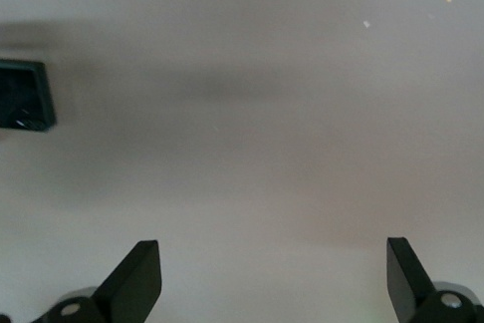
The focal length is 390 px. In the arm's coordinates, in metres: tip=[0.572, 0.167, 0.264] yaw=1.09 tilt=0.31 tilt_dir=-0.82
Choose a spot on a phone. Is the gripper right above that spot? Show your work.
Phone: pixel (17, 95)
Spot straight below the gripper: (312, 63)
Error right in the image ≈ -0.331 m
Error up in the image ≈ -0.036 m
Image right, in the arm's axes = (cos(yaw), sin(yaw)) = (cos(1.09), sin(1.09)) = (0.462, 0.887)
Image up, in the arm's axes = (-sin(yaw), cos(yaw)) = (-0.887, 0.462)
Move = error right × image right + error up × image up = -0.331 × (0.462, 0.887) + (-0.036) × (-0.887, 0.462) = (-0.121, -0.310) m
New position = tip + move = (0.572, 0.167) + (-0.121, -0.310) = (0.451, -0.143) m
Length of the move = √((-0.121)² + (-0.310)²) = 0.333 m
Lined up (within 0.02 m)? 0.333 ≥ 0.02, so no
